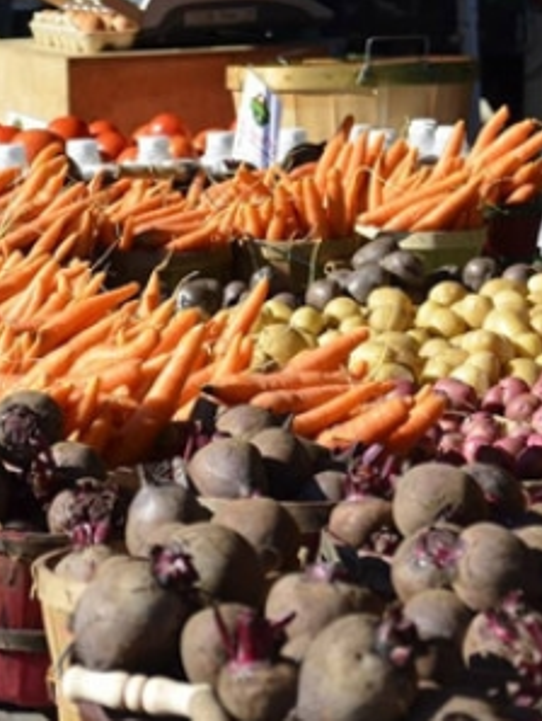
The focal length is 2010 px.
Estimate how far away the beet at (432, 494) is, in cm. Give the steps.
Edges: (391, 503), (485, 503)
Real size ≈ 9.5 cm
Size in pixels = 485 - 391 = 94 px
Depth = focal length * real size / size in pixels = 2010 * 9.5 / 94 = 203.1 cm
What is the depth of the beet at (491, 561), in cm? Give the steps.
Edges: (482, 521), (482, 610)
Real size ≈ 8.2 cm
Size in pixels = 610 - 521 = 89 px
Depth = focal length * real size / size in pixels = 2010 * 8.2 / 89 = 185.2 cm
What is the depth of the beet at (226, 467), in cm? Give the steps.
Edges: (186, 468), (264, 468)
Real size ≈ 8.4 cm
Size in pixels = 264 - 186 = 78 px
Depth = focal length * real size / size in pixels = 2010 * 8.4 / 78 = 216.5 cm
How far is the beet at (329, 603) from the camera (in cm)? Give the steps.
Edges: (281, 653), (377, 595)
Real size ≈ 10.0 cm
Size in pixels = sqrt((377 - 281)^2 + (653 - 595)^2) = 112 px
Depth = focal length * real size / size in pixels = 2010 * 10.0 / 112 = 179.5 cm
